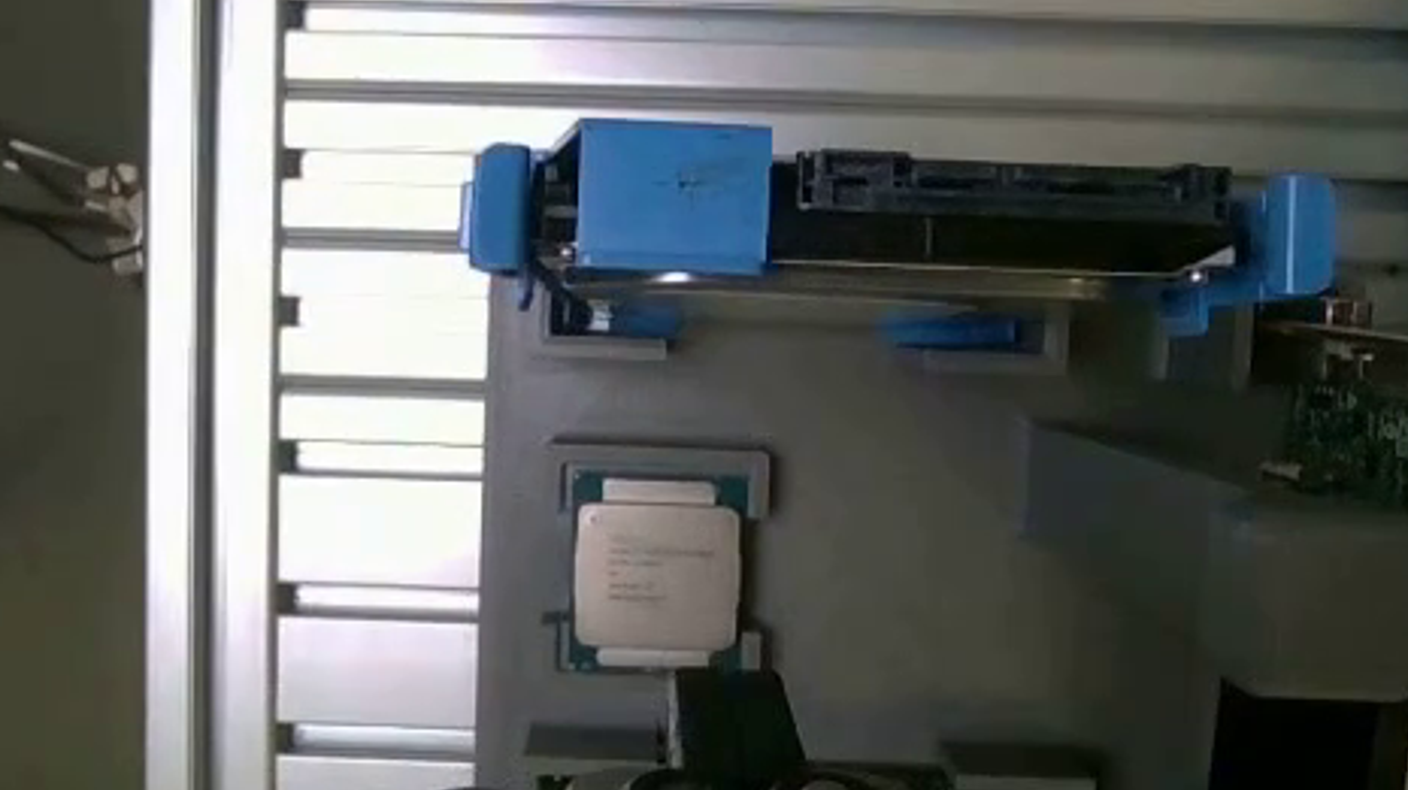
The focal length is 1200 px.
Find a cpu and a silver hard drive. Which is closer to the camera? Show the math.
Cpu: pixel (658, 570), depth ≈ 30.6 cm
Silver hard drive: pixel (931, 213), depth ≈ 16.7 cm
Comparison: 16.7 < 30.6
Closer to the camera: silver hard drive
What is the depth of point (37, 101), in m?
1.121
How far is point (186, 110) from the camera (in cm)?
32.3
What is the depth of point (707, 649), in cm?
30.7
